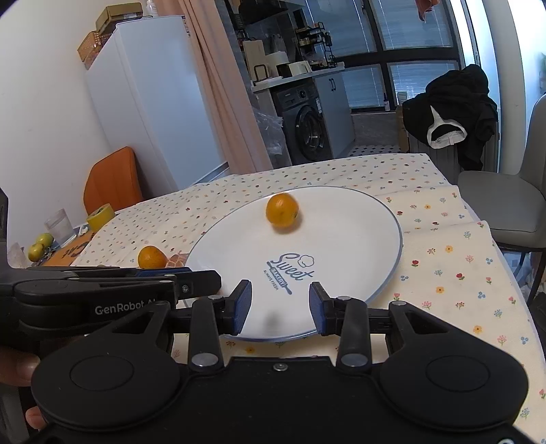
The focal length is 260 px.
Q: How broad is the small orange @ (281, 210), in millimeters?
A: 36 mm.
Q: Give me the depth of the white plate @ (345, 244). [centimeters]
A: 24.7 cm.
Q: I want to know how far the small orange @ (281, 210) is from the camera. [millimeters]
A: 278 mm.
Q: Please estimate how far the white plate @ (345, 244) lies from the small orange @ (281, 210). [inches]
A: 3.1 in.
